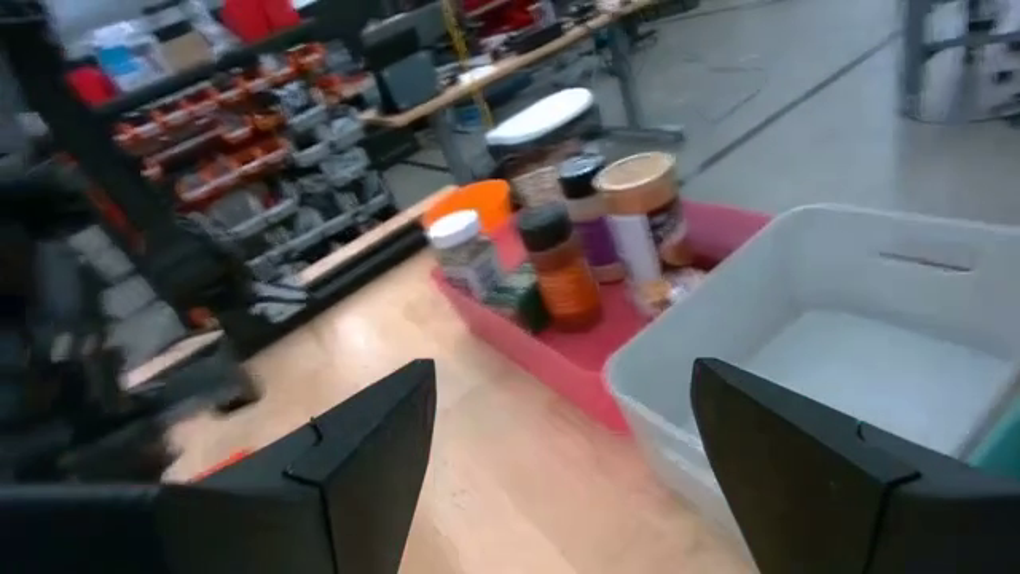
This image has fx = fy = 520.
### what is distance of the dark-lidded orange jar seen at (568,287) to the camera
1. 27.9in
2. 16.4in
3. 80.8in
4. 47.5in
2

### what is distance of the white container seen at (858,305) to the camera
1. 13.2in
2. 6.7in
1

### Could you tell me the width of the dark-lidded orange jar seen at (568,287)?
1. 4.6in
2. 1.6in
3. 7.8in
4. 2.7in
2

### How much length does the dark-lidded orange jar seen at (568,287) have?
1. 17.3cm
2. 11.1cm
2

